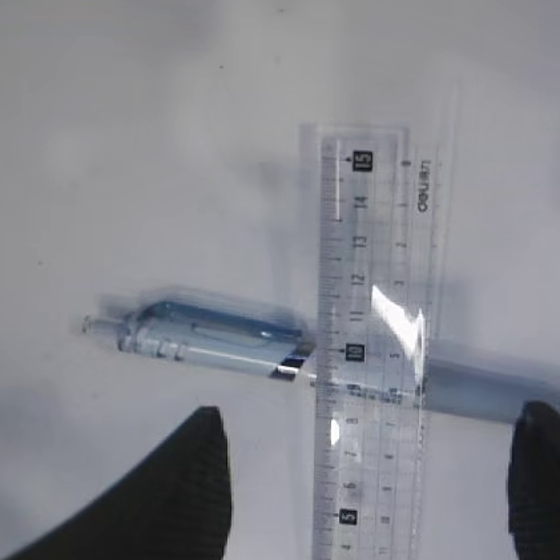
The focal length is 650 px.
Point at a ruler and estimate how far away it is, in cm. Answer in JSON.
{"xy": [378, 181], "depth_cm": 16.3}
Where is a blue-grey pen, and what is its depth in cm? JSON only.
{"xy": [169, 330], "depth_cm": 18.1}
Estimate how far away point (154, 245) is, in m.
0.184
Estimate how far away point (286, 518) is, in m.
0.196
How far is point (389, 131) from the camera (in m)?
0.174
